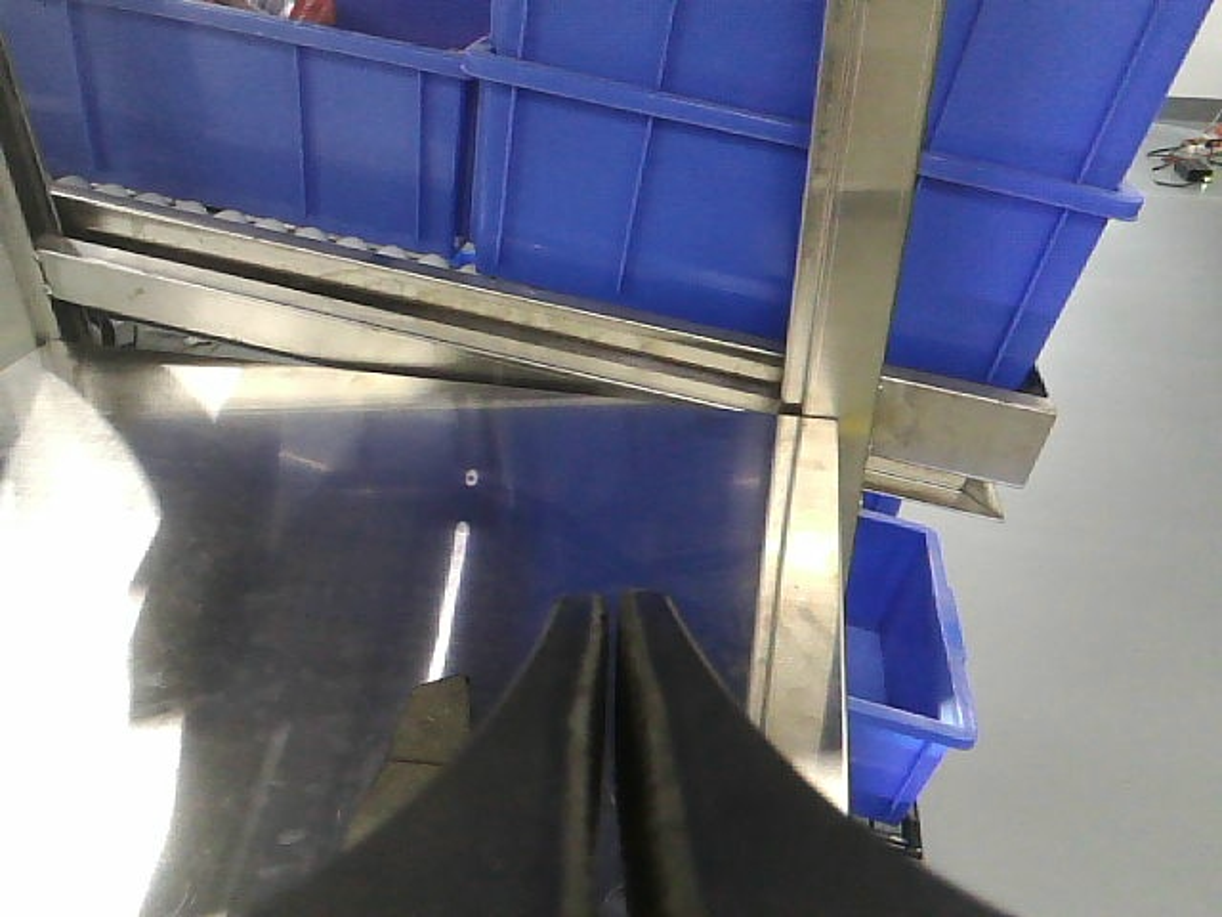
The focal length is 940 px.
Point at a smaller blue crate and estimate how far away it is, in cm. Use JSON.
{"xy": [898, 749], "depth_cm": 105.8}
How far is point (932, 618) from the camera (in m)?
1.188
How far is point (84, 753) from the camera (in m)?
0.405
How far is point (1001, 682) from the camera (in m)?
1.396
